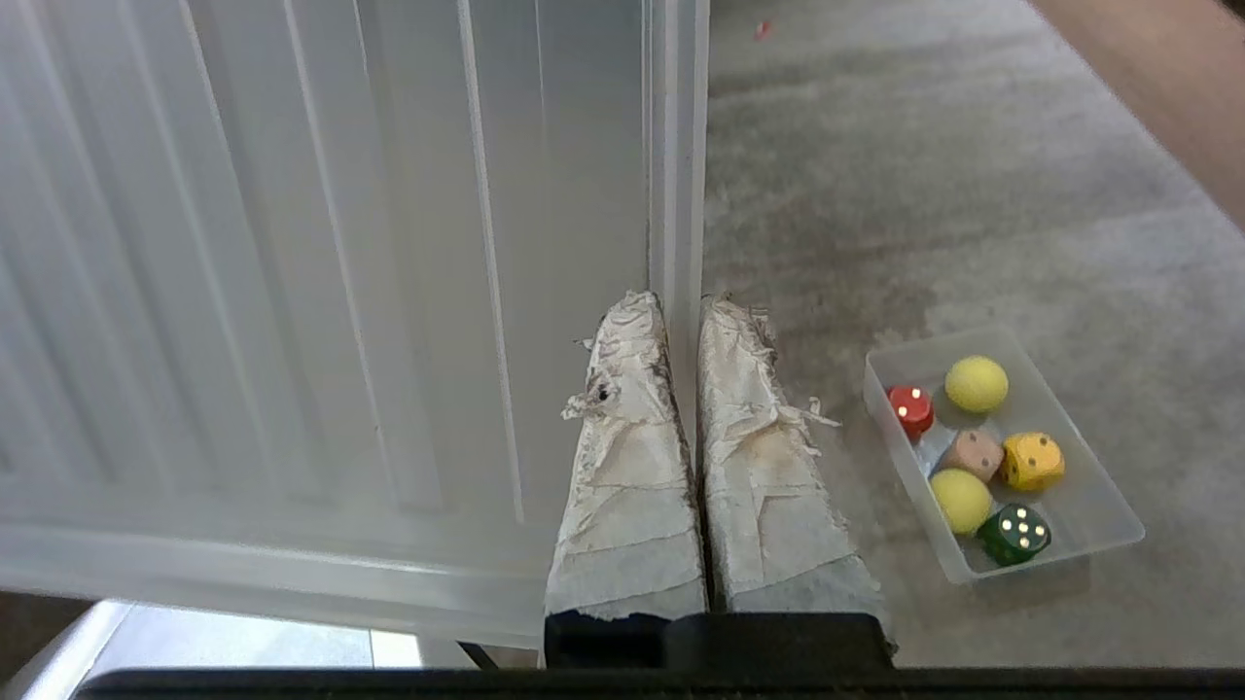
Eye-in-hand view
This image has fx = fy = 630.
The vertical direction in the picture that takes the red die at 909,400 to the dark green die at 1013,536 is down.
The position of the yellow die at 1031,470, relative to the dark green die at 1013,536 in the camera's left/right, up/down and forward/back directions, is 40 millimetres right, 60 millimetres up and 35 millimetres forward.
